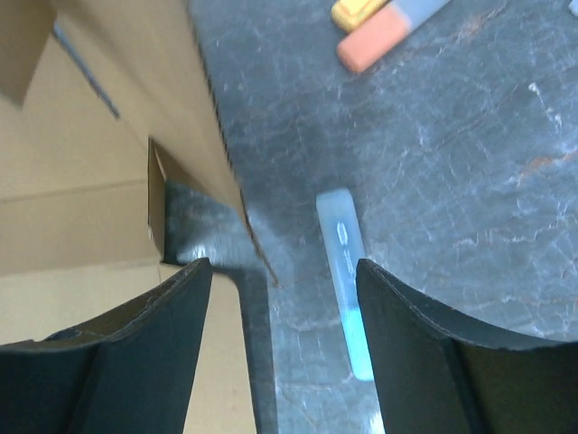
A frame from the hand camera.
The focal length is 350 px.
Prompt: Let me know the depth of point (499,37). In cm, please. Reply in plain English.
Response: Point (499,37) sits 22.8 centimetres from the camera.

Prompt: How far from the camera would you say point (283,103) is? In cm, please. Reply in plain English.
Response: From where the picture was taken, point (283,103) is about 24.0 centimetres away.

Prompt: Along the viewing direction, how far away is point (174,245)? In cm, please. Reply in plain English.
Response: In camera coordinates, point (174,245) has a depth of 24.2 centimetres.

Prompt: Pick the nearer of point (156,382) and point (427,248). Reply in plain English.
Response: Out of point (156,382) and point (427,248), closest to the camera is point (156,382).

